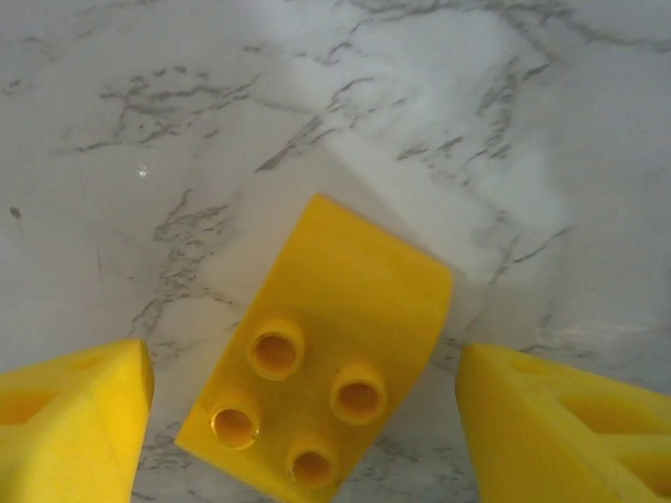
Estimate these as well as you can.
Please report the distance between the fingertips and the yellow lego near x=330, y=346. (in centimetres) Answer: 1.8 centimetres.
